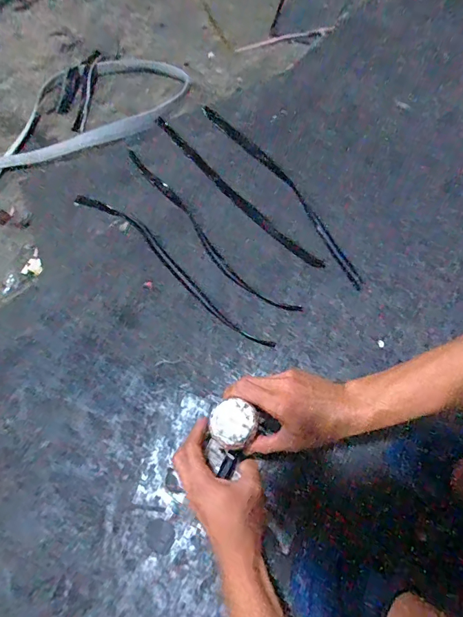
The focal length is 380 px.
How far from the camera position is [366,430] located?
39.8 cm

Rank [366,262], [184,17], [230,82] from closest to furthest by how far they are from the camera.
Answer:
[366,262]
[230,82]
[184,17]

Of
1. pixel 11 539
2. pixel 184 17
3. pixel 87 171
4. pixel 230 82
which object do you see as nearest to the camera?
pixel 11 539

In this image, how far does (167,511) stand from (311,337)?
0.320 metres

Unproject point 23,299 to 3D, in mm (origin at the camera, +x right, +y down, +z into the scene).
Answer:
(-344, -14, 634)

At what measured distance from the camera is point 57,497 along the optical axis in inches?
20.16

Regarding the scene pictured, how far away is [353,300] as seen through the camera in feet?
2.039

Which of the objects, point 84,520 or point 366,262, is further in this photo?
point 366,262

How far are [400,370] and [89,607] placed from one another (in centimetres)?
45.1

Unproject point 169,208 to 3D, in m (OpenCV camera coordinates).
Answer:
(-0.113, -0.183, 0.700)

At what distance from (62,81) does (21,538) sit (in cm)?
91.9

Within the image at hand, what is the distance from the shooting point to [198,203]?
70.6 cm

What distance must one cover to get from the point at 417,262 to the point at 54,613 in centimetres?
70.3

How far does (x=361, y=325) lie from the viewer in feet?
1.989

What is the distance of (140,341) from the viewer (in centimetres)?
60.4

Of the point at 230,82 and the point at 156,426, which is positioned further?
the point at 230,82

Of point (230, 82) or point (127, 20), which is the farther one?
point (127, 20)

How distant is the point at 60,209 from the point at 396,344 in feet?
2.121

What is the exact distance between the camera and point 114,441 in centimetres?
54.5

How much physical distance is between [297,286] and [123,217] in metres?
0.338

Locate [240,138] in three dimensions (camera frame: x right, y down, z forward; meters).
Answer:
(0.017, -0.335, 0.755)

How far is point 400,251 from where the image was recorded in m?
0.646

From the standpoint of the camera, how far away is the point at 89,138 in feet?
2.541
